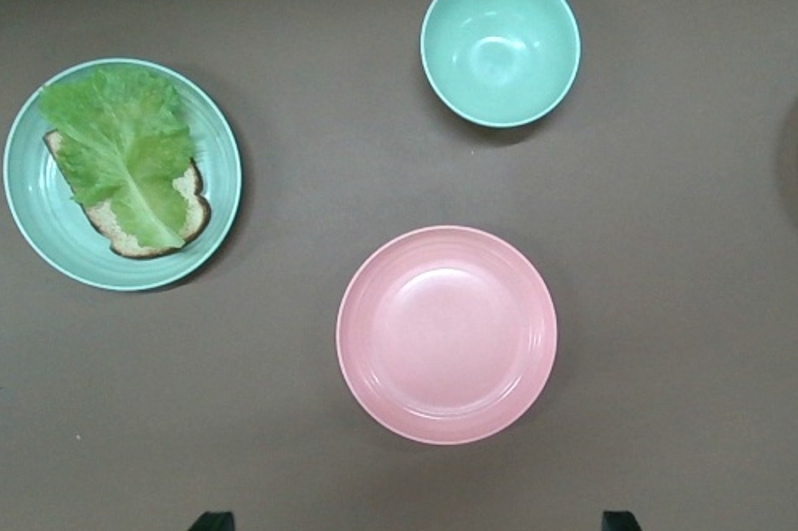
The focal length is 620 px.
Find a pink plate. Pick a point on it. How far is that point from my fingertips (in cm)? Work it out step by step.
Where the fingertips would meet: pixel (420, 525), depth ≈ 16.4 cm
Pink plate: pixel (448, 320), depth ≈ 57.1 cm
Forward = object depth - fingertip depth = 57.1 - 16.4 = 40.7 cm
Right of the fingertips ≈ 0.1 cm
Down from the fingertips ≈ -3.5 cm
Total distance = sqrt(forward^2 + right^2 + down^2) = sqrt(40.7^2 + 0.1^2 + (-3.5)^2) = 40.9 cm
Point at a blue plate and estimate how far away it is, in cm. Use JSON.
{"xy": [55, 224], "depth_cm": 53.7}
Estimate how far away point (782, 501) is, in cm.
60.6
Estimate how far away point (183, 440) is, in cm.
56.7
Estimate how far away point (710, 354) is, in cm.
59.4
